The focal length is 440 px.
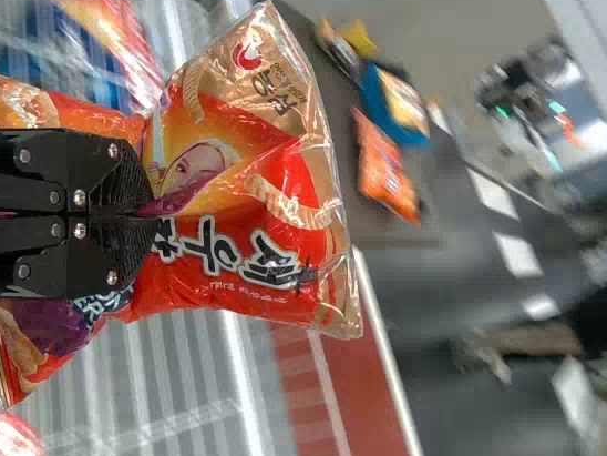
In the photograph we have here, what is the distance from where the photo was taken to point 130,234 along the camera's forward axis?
0.498ft

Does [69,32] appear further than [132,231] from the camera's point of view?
Yes

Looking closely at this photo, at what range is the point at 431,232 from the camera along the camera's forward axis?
1456 millimetres

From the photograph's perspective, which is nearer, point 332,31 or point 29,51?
point 29,51

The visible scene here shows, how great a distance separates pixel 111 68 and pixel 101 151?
378 millimetres

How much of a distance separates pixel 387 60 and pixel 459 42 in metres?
0.291

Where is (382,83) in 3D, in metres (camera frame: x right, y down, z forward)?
(0.254, -0.465, 1.388)

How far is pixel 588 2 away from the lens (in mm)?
257

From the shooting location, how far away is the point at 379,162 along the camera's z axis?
4.004ft

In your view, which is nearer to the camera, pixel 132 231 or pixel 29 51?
pixel 132 231

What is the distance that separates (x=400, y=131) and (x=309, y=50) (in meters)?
0.405

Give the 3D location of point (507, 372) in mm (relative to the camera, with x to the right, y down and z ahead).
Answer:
(1690, 1194, 3641)

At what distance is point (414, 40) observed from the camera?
1.661 metres

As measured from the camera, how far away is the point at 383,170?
1218mm

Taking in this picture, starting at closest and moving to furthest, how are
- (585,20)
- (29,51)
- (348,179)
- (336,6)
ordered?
(585,20), (29,51), (348,179), (336,6)

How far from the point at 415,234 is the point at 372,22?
2.675 ft

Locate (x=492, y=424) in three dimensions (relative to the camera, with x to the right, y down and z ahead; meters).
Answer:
(1.334, 1.390, 3.122)

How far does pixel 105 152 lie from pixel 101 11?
42.0 cm

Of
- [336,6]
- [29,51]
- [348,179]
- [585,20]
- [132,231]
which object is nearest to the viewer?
[132,231]

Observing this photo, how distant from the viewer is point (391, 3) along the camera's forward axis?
1.512 m

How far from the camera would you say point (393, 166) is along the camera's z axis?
4.180 ft

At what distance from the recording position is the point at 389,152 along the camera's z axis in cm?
130.9

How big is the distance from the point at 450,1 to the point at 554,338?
2397mm
